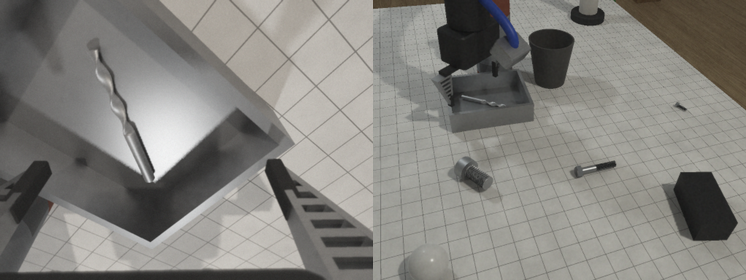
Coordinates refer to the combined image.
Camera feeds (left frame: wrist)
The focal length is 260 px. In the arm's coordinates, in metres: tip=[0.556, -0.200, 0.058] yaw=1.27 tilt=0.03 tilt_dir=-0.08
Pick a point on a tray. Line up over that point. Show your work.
Tray: at (155, 100)
Spot straight below the gripper: (163, 121)
Error right in the picture ≈ -0.003 m
Error up in the picture ≈ 0.014 m
Picture right, in the arm's axes = (cos(yaw), sin(yaw)) = (cos(1.27), sin(1.27)) = (0.296, 0.955)
Picture up, in the arm's axes = (-sin(yaw), cos(yaw)) = (-0.955, 0.296)
Move = error right * picture right + error up * picture up = -0.003 * (0.296, 0.955) + 0.014 * (-0.955, 0.296) = (-0.014, 0.001) m
Goal = tip + move = (0.556, -0.200) + (-0.014, 0.001) = (0.542, -0.199) m
Length of the move = sqrt((-0.014)^2 + 0.001^2) = 0.014 m
Lined up before moving (within 0.02 m)? 0.014 < 0.02, so yes
